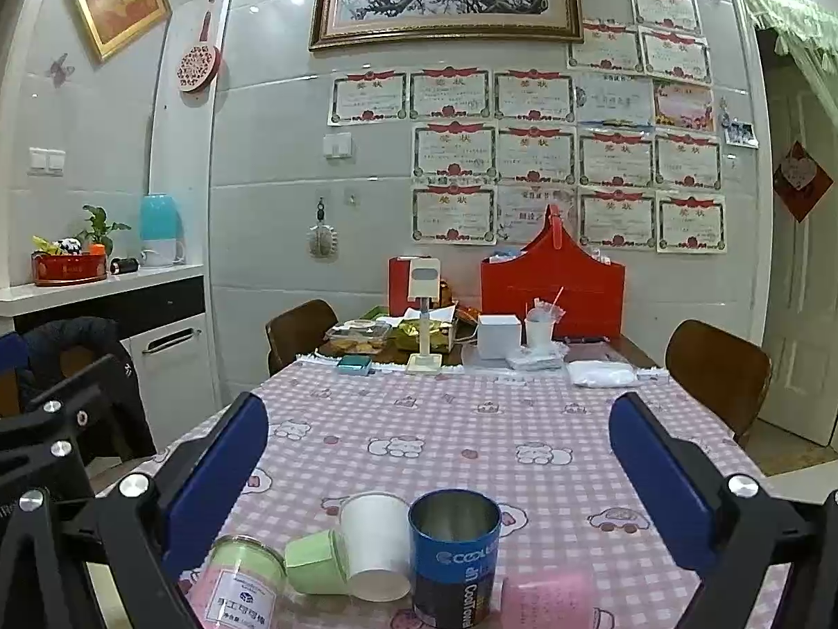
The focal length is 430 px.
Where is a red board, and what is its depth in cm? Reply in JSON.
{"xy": [551, 262], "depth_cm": 114.6}
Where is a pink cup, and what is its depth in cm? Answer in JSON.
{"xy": [548, 604], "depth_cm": 23.0}
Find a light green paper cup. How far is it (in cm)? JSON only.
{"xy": [317, 557], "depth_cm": 27.7}
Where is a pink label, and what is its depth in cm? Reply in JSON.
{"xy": [232, 604], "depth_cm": 19.7}
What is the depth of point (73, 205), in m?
1.10
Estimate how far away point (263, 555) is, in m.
0.26
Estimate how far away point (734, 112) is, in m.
1.19
